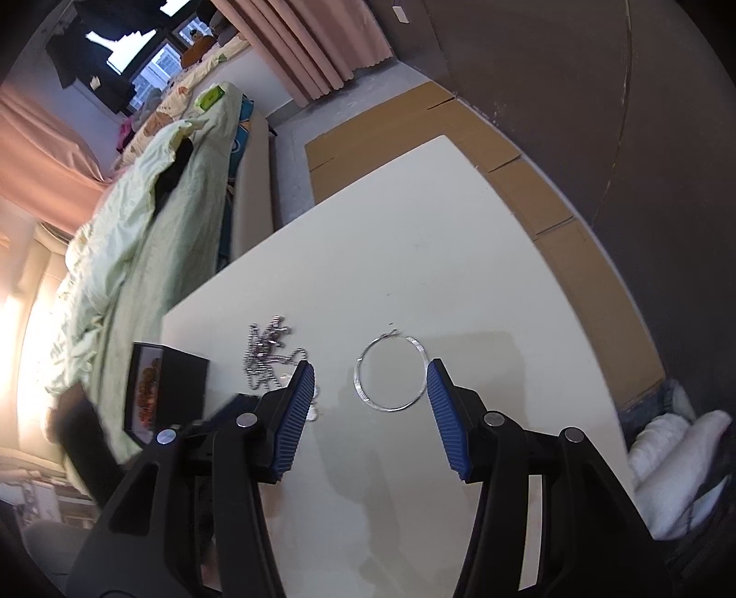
Compare the point at [192, 174] with the point at [339, 500]: which one is closer to the camera?
Options: the point at [192, 174] | the point at [339, 500]
the point at [339, 500]

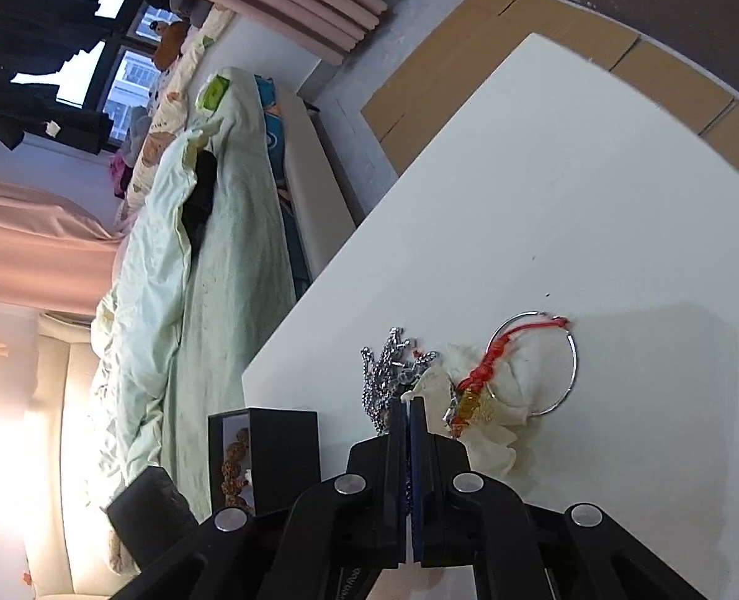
Compare the point at [545, 257] with the point at [231, 188]: which one is closer to the camera?
Options: the point at [231, 188] | the point at [545, 257]
the point at [545, 257]

